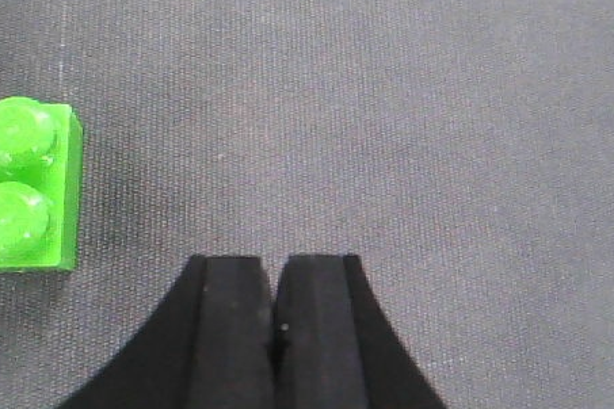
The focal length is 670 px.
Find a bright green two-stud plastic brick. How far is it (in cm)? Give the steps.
Location: (29, 187)
Opposite edges: (19, 269), (31, 99)
Apparent span = sqrt((31 - 19)^2 + (269 - 99)^2) = 170 px
True span ≈ 6.3 cm
Depth = focal length * true span / apparent span = 670 * 6.3 / 170 = 24.8 cm
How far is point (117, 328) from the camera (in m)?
0.276
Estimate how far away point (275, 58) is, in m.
0.318
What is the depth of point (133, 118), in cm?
30.3
